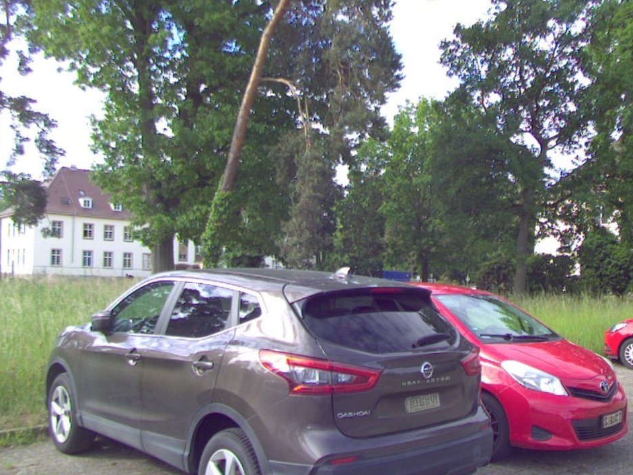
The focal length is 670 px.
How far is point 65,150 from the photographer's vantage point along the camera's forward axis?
43.7 metres

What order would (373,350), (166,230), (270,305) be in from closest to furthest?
1. (373,350)
2. (270,305)
3. (166,230)

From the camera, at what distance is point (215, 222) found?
2903cm

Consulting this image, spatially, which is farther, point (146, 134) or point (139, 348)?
point (146, 134)

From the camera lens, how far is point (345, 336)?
12.3 feet

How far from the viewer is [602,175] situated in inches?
1292

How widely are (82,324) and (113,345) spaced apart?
2.86 feet

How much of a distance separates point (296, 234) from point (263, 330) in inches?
908

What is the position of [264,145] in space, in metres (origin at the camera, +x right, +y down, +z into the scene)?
(-2.17, -3.68, 28.36)

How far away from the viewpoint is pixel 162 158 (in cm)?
3414

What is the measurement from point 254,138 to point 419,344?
87.5 ft

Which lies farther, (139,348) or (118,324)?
(118,324)

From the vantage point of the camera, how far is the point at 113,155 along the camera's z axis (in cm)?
3229

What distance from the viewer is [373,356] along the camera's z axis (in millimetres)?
4027

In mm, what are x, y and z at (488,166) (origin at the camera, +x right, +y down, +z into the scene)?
(9568, -3792, 36996)

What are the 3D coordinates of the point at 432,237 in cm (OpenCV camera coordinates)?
(1058, 4, 6059)

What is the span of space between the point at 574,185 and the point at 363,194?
24183 millimetres

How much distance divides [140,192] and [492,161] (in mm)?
17797

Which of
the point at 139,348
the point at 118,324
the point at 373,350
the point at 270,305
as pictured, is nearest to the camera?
the point at 373,350

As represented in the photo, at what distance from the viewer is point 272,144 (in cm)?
3374

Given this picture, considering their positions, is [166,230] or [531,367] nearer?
[531,367]

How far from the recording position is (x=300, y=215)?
88.3 ft

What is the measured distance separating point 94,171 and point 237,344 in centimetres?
3071
